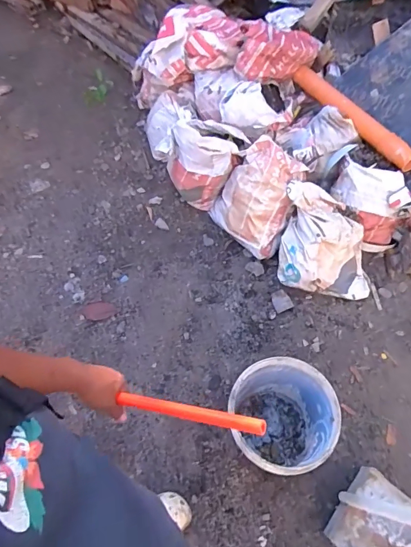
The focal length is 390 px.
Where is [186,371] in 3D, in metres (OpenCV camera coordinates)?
(-0.073, 0.369, 1.485)

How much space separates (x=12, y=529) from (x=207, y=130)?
169.1 cm

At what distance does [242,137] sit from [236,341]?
87.7 cm

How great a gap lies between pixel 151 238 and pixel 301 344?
818mm

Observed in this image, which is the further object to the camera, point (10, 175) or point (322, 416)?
point (10, 175)

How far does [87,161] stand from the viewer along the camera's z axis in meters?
2.02

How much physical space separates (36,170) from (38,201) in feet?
0.68

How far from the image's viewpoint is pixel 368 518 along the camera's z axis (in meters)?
1.22

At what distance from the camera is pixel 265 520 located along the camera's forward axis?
4.005ft

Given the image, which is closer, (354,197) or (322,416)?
(322,416)

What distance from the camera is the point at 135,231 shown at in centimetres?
183.9

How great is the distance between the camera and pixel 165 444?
1.35m

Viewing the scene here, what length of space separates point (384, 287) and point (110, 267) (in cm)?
115.9

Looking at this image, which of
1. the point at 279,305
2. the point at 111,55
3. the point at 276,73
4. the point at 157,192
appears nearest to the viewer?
the point at 279,305

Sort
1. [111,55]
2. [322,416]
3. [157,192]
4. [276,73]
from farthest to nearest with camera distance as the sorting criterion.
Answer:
[111,55]
[157,192]
[276,73]
[322,416]

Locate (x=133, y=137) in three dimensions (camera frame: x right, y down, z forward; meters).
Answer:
(-0.385, -0.724, 2.093)

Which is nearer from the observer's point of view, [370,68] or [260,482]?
[260,482]

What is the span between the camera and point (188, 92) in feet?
5.96

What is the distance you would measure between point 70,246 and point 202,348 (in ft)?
2.53

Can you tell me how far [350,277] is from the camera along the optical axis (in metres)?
1.58

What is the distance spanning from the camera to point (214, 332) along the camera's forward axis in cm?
154.4

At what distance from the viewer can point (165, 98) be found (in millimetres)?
1897

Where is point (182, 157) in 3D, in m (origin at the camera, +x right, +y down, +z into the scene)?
(-0.101, -0.504, 1.702)
